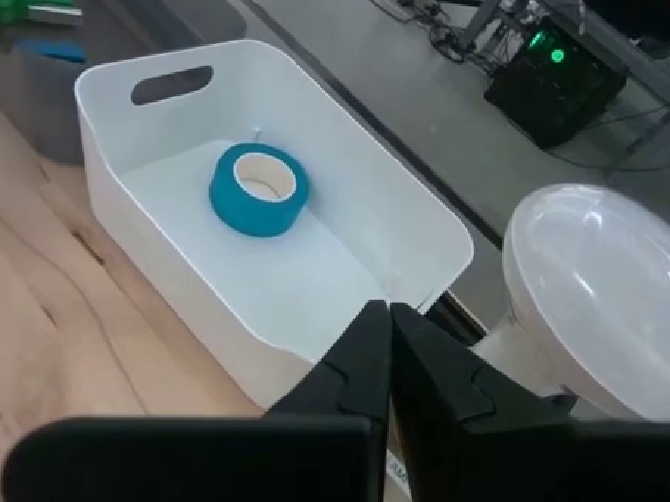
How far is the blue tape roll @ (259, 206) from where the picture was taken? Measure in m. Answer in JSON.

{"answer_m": 0.297}

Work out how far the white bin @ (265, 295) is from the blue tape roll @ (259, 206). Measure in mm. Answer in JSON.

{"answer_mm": 54}

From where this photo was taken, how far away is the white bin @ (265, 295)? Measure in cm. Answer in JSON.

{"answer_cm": 29.3}

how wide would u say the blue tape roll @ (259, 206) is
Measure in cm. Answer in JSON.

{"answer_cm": 6.0}

